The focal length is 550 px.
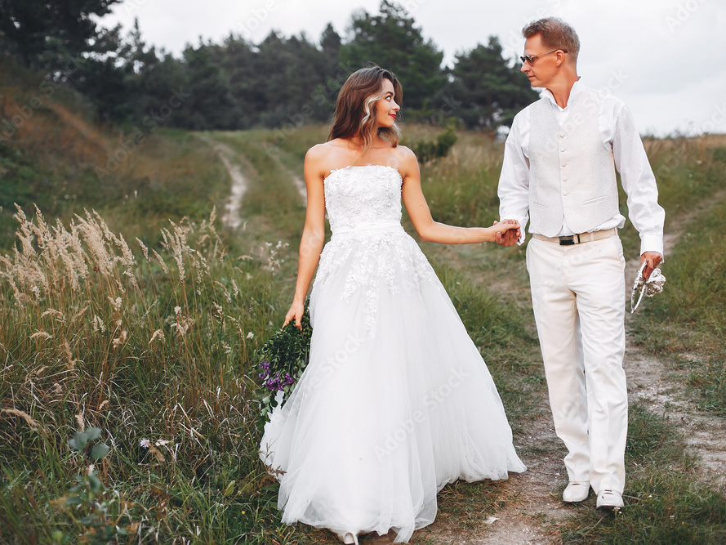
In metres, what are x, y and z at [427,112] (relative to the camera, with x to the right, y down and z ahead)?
(2.45, -6.09, 21.07)

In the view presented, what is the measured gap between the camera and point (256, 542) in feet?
8.80

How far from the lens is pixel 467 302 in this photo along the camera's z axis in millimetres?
5724

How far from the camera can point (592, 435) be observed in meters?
2.84

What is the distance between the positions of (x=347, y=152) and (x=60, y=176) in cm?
990

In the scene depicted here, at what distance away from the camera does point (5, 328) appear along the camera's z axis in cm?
345

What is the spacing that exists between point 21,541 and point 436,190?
27.7 feet

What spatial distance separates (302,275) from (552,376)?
1.53 m

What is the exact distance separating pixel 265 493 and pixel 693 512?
2.13m

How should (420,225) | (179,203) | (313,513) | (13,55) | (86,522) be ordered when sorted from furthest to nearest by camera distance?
(13,55), (179,203), (420,225), (313,513), (86,522)

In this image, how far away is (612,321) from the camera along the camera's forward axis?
2.83m

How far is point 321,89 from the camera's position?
29538 millimetres

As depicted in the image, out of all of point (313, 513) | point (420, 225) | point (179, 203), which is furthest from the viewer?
point (179, 203)

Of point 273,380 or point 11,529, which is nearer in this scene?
point 11,529

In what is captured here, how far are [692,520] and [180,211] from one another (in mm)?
9783

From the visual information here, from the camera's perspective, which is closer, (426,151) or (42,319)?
(42,319)

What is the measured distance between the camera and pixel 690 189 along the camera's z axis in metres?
9.36

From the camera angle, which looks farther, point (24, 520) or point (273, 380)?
point (273, 380)

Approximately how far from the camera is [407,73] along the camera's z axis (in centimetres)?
2660

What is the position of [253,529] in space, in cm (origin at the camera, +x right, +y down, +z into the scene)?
(-55, 129, 278)

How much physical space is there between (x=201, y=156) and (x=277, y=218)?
10.2 meters

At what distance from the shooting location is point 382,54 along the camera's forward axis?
86.3ft

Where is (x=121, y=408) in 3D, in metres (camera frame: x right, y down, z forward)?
(-1.47, 0.82, 3.35)
